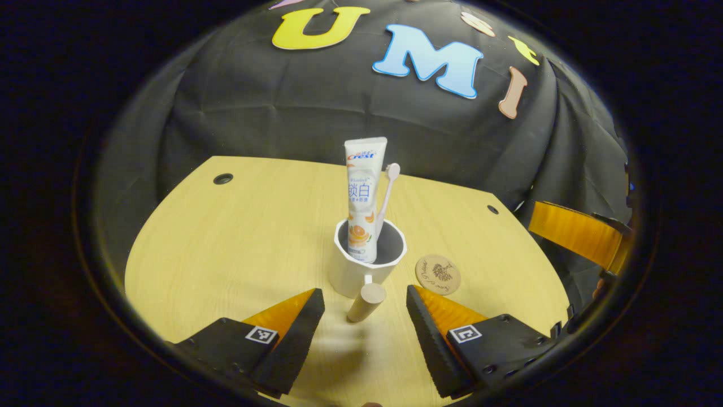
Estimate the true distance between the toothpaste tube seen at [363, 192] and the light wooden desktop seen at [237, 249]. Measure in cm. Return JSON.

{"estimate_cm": 24.3}

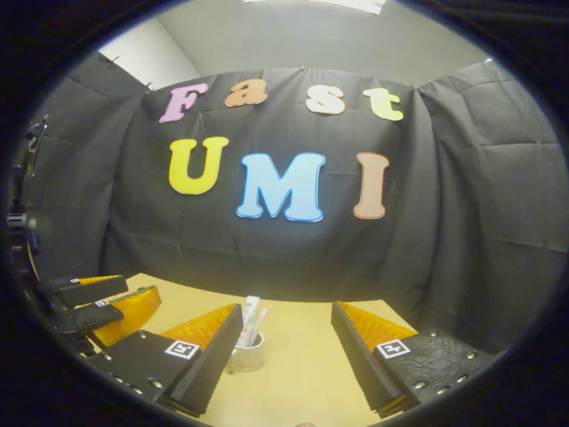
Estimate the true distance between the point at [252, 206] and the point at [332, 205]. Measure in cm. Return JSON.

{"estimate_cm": 35.7}

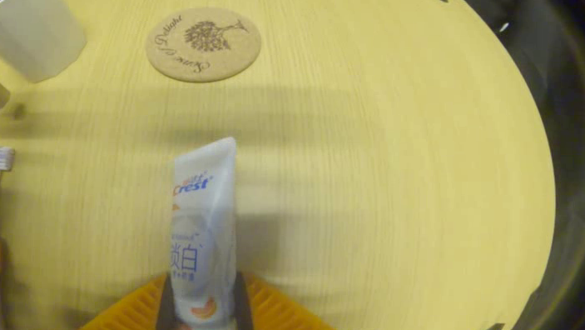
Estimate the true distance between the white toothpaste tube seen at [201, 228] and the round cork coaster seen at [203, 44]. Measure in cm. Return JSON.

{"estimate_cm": 16.9}

